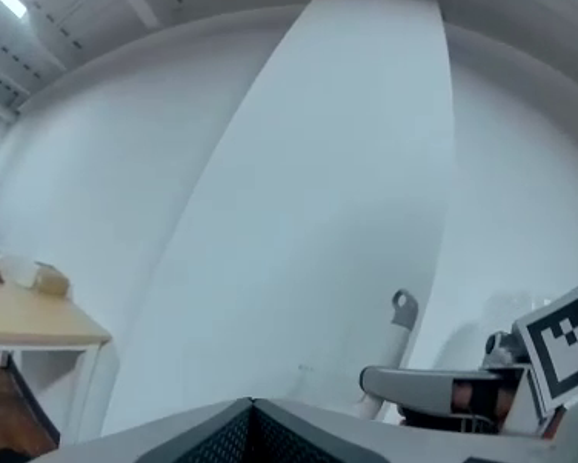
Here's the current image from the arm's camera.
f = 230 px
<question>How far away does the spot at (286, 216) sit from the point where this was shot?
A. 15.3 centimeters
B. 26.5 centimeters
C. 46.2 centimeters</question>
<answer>C. 46.2 centimeters</answer>
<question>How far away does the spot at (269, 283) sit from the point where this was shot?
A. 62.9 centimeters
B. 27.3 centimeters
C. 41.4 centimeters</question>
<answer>C. 41.4 centimeters</answer>
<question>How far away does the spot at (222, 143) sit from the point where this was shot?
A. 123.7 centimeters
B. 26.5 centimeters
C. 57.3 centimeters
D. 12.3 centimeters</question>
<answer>C. 57.3 centimeters</answer>
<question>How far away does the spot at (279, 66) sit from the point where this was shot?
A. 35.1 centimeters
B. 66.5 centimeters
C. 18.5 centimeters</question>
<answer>B. 66.5 centimeters</answer>
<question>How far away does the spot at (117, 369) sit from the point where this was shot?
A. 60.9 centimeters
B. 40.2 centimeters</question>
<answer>A. 60.9 centimeters</answer>
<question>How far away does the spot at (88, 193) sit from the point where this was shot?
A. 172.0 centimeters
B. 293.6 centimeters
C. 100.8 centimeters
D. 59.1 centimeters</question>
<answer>C. 100.8 centimeters</answer>
